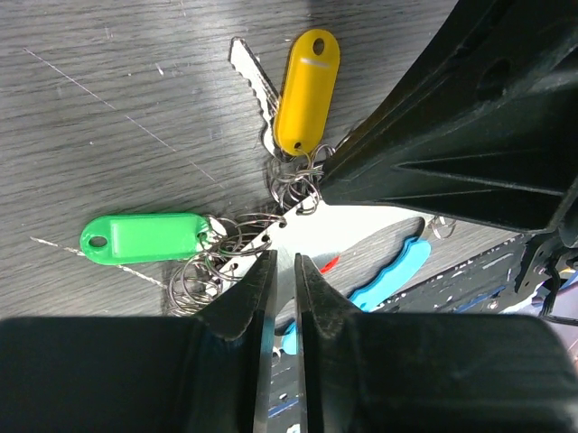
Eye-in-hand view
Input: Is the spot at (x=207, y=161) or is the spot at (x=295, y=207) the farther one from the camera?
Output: the spot at (x=295, y=207)
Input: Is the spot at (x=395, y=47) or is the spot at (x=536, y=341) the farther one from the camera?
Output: the spot at (x=395, y=47)
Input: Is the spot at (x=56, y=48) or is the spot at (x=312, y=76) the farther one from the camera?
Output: the spot at (x=312, y=76)
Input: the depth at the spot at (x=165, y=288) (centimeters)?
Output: 16.1 cm
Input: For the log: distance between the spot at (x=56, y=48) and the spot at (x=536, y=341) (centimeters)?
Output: 12.7 cm
